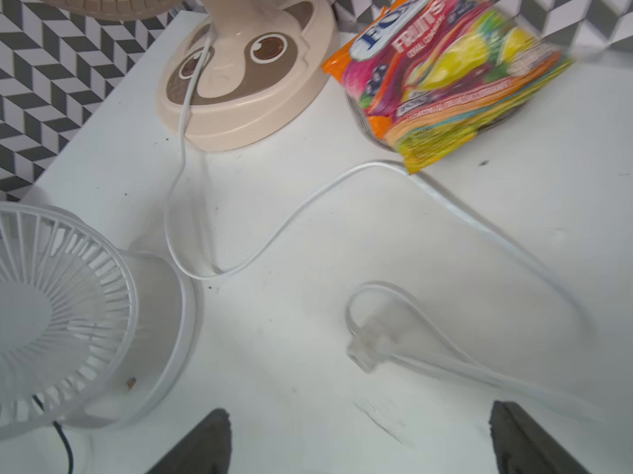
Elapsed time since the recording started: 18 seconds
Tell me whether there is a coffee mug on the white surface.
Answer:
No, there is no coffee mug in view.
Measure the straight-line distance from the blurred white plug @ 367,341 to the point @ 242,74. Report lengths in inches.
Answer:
Approximately 10.7in
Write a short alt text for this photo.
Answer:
Small fans, a white cable and a bright packet sit on a white surface beside a geometric black, white and grey pattern.
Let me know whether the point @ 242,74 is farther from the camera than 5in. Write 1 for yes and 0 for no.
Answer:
1
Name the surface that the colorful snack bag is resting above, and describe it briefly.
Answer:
A white tabletop
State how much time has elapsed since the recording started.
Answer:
18 seconds have elapsed since the recording started.
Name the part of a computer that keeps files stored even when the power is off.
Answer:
The storage drive
